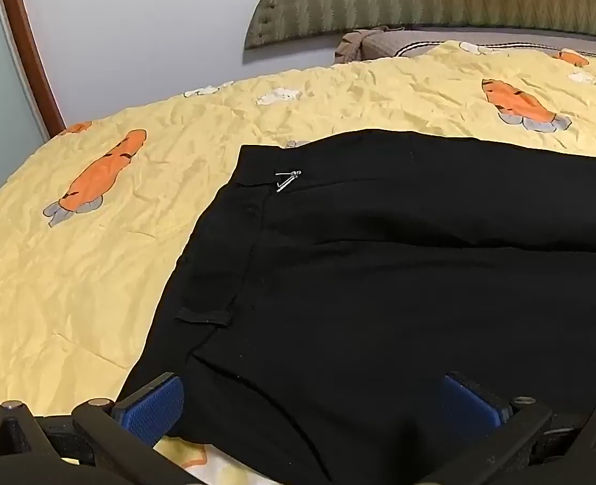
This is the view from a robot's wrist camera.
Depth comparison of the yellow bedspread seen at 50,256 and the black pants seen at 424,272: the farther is the yellow bedspread.
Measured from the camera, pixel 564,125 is 16.3 inches away.
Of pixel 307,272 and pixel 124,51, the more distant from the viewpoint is pixel 124,51.
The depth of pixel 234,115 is 22.2 inches.
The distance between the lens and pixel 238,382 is 8.6 inches.
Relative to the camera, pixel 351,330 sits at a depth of 9.2 inches.
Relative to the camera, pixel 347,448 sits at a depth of 7.0 inches.
